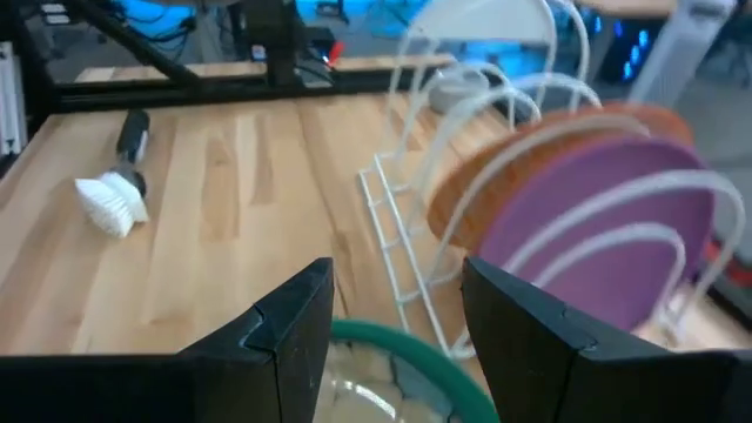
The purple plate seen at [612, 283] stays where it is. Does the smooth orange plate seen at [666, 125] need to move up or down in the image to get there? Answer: down
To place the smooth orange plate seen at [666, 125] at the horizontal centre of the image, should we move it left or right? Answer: left
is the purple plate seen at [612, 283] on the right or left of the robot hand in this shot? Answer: right
